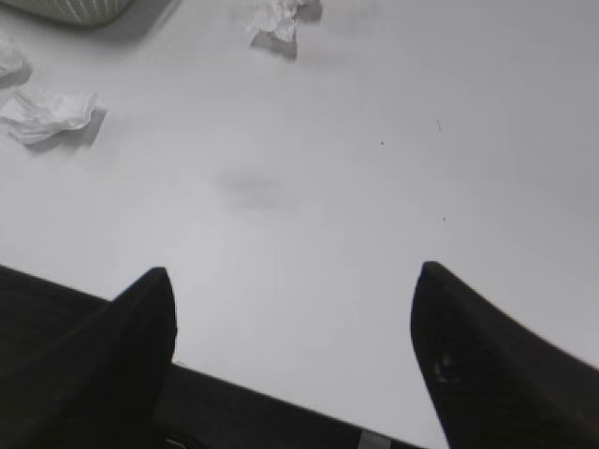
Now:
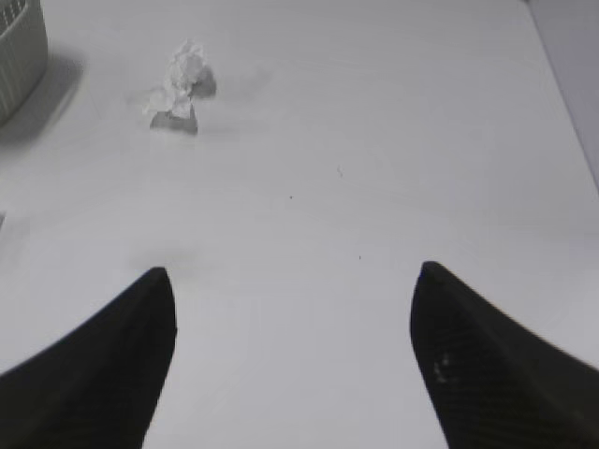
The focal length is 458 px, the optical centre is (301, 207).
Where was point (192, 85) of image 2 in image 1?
[297, 7]
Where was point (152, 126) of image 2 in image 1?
[252, 45]
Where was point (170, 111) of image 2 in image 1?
[273, 32]
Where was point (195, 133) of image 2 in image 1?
[294, 58]
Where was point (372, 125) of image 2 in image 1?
[482, 78]
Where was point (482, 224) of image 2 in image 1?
[584, 206]
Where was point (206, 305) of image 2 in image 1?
[280, 233]
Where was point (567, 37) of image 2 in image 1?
out of view
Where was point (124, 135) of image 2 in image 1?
[224, 50]
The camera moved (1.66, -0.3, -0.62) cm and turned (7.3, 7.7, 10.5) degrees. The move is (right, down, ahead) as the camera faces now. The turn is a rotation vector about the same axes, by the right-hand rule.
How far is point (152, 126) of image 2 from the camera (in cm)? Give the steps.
Same point in image 1: (252, 45)
Lens distortion: small
With the camera's turn undone = (252, 45) rotated by (-7.3, -7.7, -10.5) degrees = (168, 121)
Parallax in x = 168 - 152 = 16 px
Pixels from centre = 168 - 301 = -133 px
Depth = (focal length × move right - pixels from centre × move ahead) / parallax = (458 × 1.66 - (-133) × (-0.62)) / 16 = (760.28 - 82.46) / 16 = 677.82 / 16 = 42.4 cm
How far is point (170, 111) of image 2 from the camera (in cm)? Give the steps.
Same point in image 1: (273, 32)
Lens distortion: small
With the camera's turn undone = (273, 32) rotated by (-7.3, -7.7, -10.5) degrees = (187, 106)
Parallax in x = 187 - 170 = 17 px
Pixels from centre = 187 - 301 = -114 px
Depth = (focal length × move right - pixels from centre × move ahead) / parallax = (458 × 1.66 - (-114) × (-0.62)) / 17 = (760.28 - 70.68) / 17 = 689.6 / 17 = 40.6 cm
